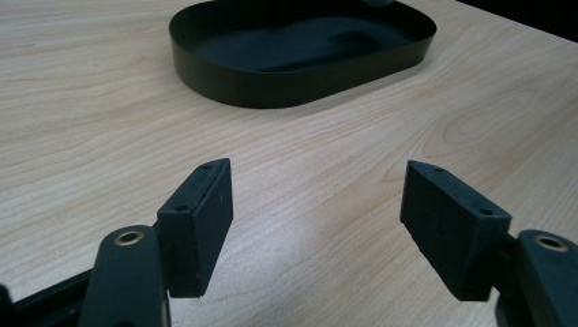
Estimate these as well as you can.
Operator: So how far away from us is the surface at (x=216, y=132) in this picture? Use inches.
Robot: 8.0 inches, roughly.
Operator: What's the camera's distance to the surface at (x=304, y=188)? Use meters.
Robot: About 0.178 meters.
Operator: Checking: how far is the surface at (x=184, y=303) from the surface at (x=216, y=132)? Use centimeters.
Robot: That's roughly 11.3 centimeters.
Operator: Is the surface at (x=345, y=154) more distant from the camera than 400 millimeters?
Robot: Nope.
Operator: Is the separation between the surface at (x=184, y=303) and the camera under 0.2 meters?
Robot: Yep.
